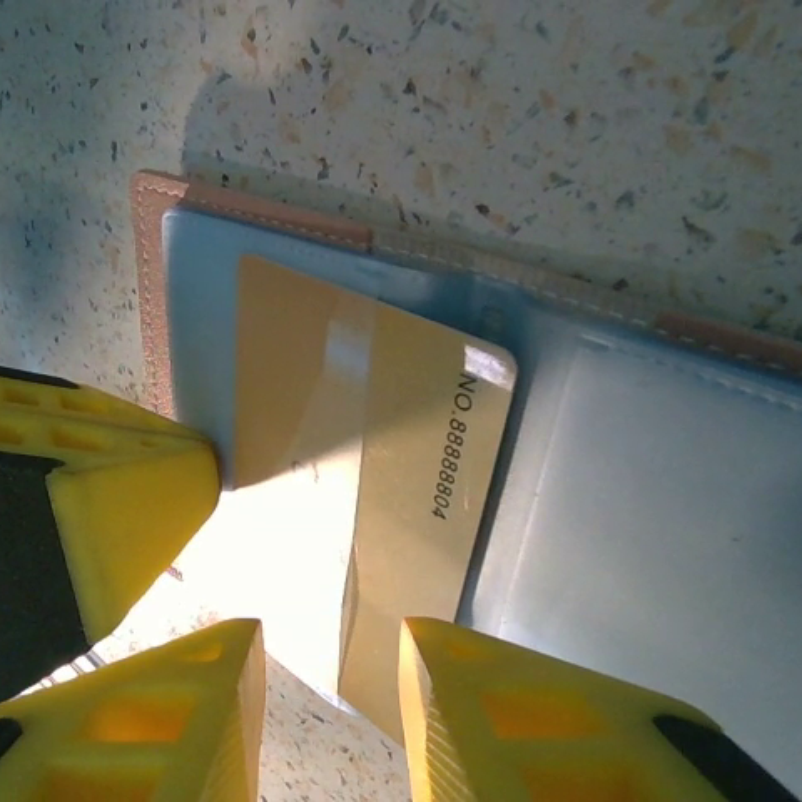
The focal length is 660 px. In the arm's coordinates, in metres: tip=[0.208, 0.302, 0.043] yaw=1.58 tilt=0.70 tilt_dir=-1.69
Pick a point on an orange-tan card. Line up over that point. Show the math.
Orange-tan card: pixel (336, 435)
Going straight down, the gripper lands at: (431, 563)
Error right in the picture ≈ -0.020 m
Error up in the picture ≈ 0.018 m
Picture right, in the arm's axes = (cos(yaw), sin(yaw)) = (cos(1.58), sin(1.58)) = (-0.009, 1.000)
Picture up, in the arm's axes = (-sin(yaw), cos(yaw)) = (-1.000, -0.009)
Move = error right × picture right + error up × picture up = -0.020 × (-0.009, 1.000) + 0.018 × (-1.000, -0.009) = (-0.018, -0.020) m
New position = tip + move = (0.208, 0.302) + (-0.018, -0.020) = (0.190, 0.282) m
Distance to move = √((-0.018)² + (-0.020)²) = 0.027 m
Already lined up (within 0.02 m)? 0.027 ≥ 0.02, so no
